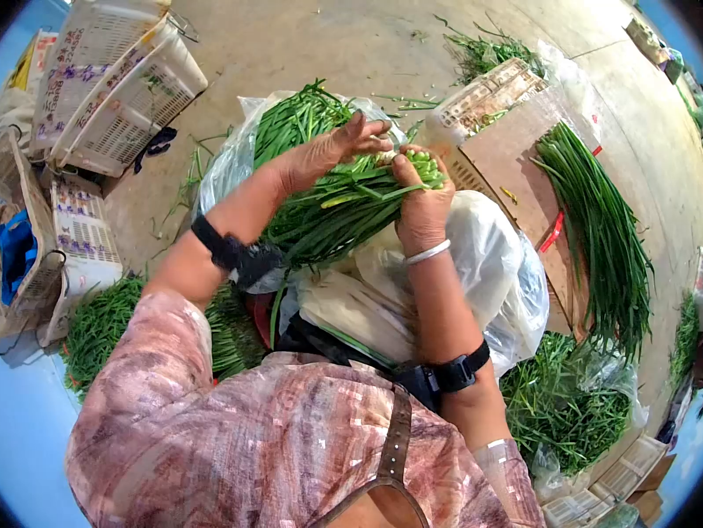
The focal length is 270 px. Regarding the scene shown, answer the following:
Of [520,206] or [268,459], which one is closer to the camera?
[268,459]

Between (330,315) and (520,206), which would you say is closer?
(330,315)

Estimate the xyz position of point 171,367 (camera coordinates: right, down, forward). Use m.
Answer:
(-0.132, 0.076, 0.154)

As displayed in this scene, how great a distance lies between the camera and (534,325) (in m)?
0.329

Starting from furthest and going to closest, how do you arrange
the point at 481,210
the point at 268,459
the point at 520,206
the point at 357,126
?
1. the point at 520,206
2. the point at 481,210
3. the point at 357,126
4. the point at 268,459

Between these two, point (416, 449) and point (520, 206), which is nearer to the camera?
point (416, 449)

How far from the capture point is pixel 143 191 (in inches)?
33.01

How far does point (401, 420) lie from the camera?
0.659 feet

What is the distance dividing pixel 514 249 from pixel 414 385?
22.1 centimetres

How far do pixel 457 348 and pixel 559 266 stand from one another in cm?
32.1

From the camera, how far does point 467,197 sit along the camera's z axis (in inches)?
13.16

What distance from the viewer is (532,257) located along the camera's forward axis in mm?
367

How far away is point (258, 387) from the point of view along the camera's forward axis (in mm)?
187

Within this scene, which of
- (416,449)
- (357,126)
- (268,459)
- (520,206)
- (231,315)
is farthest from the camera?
(231,315)

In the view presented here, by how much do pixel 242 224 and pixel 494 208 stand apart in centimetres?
32.6

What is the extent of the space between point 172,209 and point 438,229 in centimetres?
94.1

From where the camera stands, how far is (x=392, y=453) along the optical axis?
0.165 metres

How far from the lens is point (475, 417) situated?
0.228 m

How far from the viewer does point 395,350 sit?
12.92 inches

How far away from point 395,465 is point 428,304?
0.584 ft

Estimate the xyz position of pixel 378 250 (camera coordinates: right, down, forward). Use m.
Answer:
(0.038, -0.019, 0.383)

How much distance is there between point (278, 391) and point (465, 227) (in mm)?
281

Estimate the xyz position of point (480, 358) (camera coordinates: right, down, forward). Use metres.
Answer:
(0.144, 0.104, 0.262)
